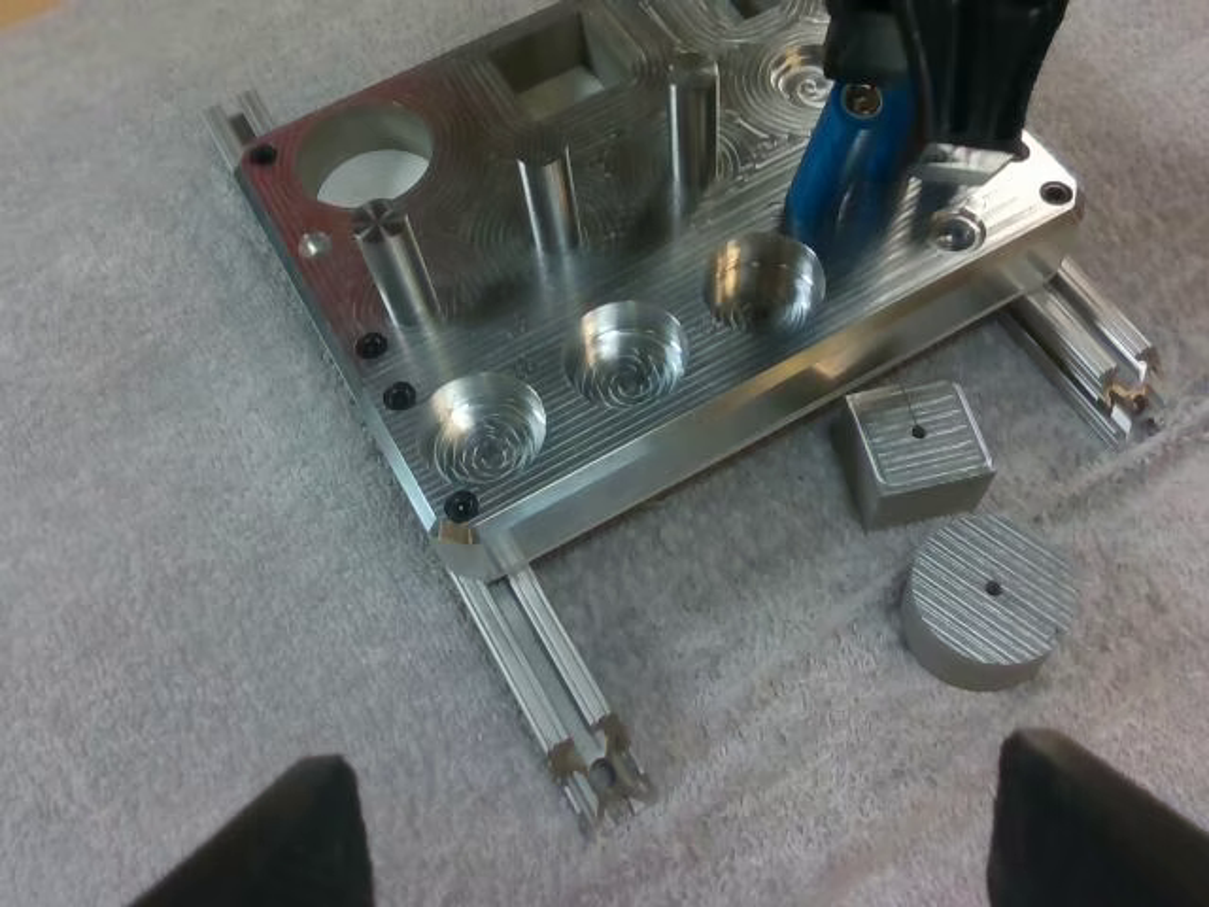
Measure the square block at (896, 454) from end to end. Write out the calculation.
Physical span ≈ 4.6 cm
Edges: (842, 465), (981, 438)
Span in pixels = √((981 - 842)² + (465 - 438)²) = 142 px
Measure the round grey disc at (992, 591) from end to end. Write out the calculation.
Physical span ≈ 5.1 cm
Edges: (936, 676), (1030, 534)
Span in pixels = √((1030 - 936)² + (676 - 534)²) = 170 px
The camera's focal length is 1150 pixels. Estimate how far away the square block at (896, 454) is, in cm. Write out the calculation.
Depth = focal length × physical span / span in pixels = 1150 × 4.6 / 142 = 37.3 cm
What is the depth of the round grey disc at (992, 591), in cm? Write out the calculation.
Depth = focal length × physical span / span in pixels = 1150 × 5.1 / 170 = 34.5 cm
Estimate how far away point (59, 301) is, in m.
0.442
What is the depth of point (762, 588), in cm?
37.4
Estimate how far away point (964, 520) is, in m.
0.351
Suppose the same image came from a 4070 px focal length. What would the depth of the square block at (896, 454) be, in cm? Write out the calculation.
Depth = focal length × physical span / span in pixels = 4070 × 4.6 / 142 = 131.8 cm
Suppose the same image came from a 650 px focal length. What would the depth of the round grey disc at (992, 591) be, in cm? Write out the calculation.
Depth = focal length × physical span / span in pixels = 650 × 5.1 / 170 = 19.5 cm
